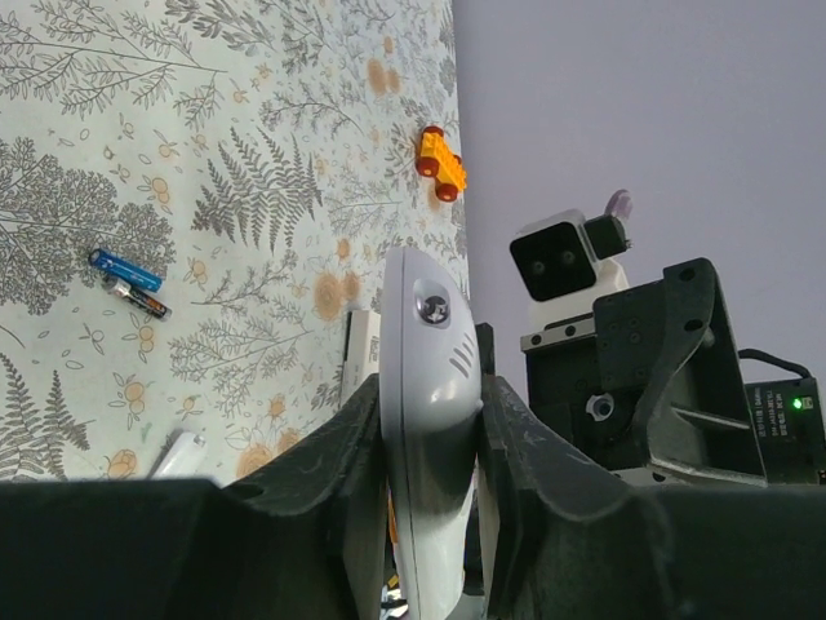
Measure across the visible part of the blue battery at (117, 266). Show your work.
True size ≈ 4.3 cm
Opposite edges: (91, 254), (159, 287)
Size in the image = √((159 - 91)² + (287 - 254)²) = 76 px
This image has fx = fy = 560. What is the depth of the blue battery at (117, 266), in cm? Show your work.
Depth = focal length · true size / size in the image = 560 · 4.3 / 76 = 31.7 cm
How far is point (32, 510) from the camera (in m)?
0.033
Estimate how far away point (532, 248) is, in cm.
31.0
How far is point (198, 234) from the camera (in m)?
0.386
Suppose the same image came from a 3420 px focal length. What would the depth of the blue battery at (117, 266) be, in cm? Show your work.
Depth = focal length · true size / size in the image = 3420 · 4.3 / 76 = 193.5 cm
